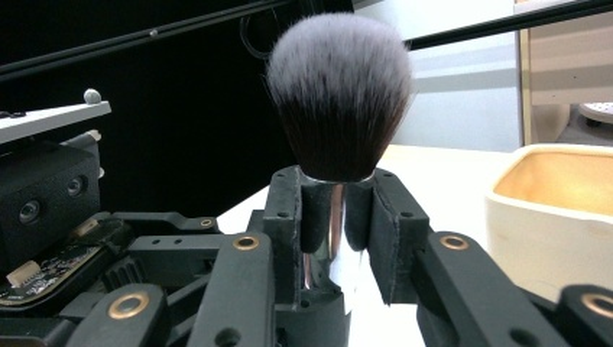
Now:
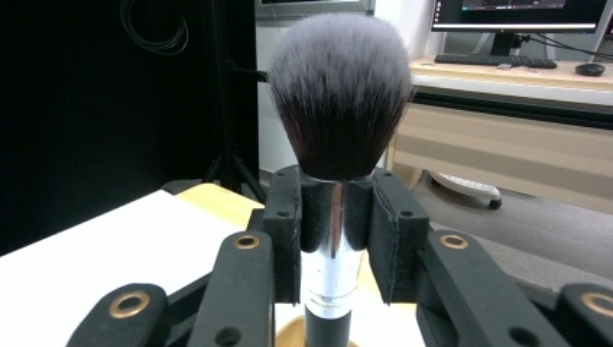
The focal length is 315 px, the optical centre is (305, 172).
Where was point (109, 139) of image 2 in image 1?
[250, 143]
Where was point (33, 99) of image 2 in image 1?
[196, 120]
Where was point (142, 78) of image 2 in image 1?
[265, 86]
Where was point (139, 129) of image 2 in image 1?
[270, 130]
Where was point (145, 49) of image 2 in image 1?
[263, 60]
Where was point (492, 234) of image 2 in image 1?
out of view
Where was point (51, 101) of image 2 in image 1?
[207, 120]
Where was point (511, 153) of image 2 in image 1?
out of view
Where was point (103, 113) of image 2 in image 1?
[242, 122]
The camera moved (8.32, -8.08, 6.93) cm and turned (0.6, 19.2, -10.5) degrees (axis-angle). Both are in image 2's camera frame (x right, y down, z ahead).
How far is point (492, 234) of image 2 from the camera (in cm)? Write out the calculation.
Match in image 1: out of view, so can't triangulate
Depth ≈ 145.5 cm
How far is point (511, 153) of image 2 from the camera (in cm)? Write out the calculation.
Match in image 1: out of view, so can't triangulate
Depth ≈ 114.1 cm
